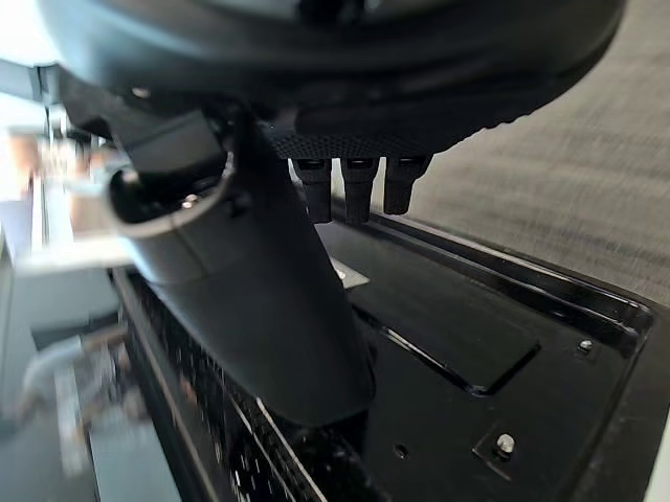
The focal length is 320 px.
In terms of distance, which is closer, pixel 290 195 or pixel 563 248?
pixel 290 195

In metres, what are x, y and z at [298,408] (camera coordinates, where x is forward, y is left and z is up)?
(0.078, 0.010, -0.037)

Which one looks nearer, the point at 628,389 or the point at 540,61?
the point at 540,61

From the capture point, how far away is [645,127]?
0.43 metres

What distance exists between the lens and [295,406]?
0.08m

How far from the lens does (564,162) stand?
51.6cm

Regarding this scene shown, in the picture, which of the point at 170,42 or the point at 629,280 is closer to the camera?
the point at 170,42

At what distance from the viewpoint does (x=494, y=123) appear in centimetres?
6.4

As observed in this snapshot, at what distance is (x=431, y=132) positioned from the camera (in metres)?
0.07

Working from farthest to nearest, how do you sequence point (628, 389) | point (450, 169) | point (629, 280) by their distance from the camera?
point (450, 169)
point (629, 280)
point (628, 389)

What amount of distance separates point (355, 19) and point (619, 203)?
597 millimetres

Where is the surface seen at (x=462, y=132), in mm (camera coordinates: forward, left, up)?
(70, -27, 28)

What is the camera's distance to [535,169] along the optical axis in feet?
1.81

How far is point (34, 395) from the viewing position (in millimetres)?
234

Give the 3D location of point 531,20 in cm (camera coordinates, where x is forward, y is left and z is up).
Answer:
(4.5, -2.7, 3.4)

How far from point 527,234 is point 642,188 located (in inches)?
6.65

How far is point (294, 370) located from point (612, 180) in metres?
0.59

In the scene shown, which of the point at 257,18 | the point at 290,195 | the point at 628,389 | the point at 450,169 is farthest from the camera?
the point at 450,169

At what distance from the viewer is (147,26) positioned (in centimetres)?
3.9

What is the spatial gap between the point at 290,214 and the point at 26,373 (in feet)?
1.05

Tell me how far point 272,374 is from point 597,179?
1.976 feet

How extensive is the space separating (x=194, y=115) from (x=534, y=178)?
63.3 centimetres

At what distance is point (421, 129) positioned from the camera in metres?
0.07
